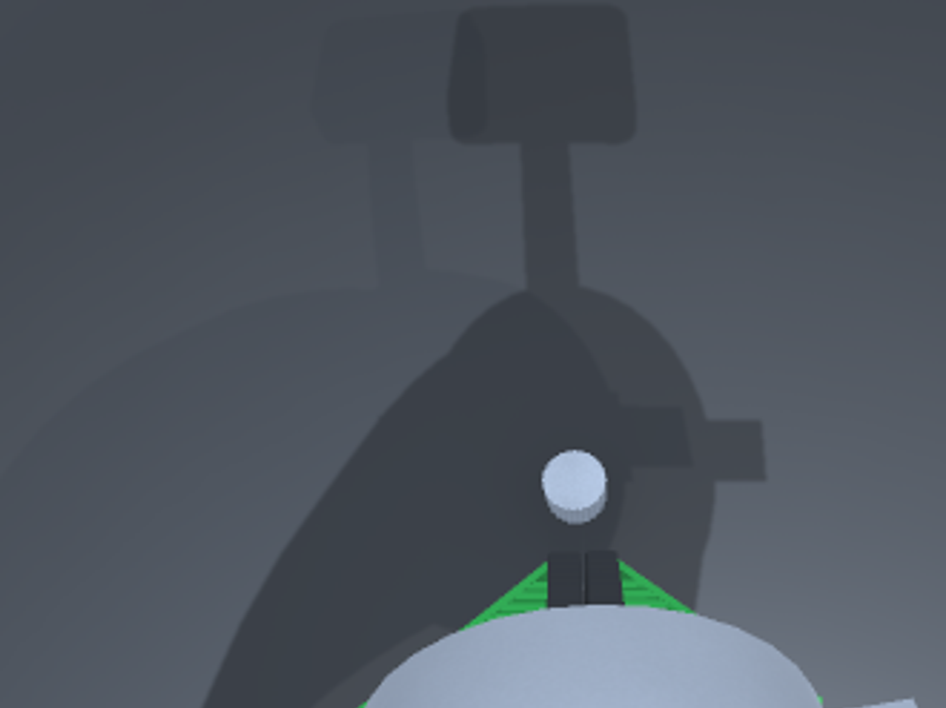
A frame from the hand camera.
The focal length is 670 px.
| the spot at x=801, y=150 horizontal side vs hand | right |
| L/R offset from the gripper to the spot at x=368, y=557 (cm; use signs: + is right) | -7.2 |
| distance camera to the spot at x=801, y=150 (cm) | 30.2 |
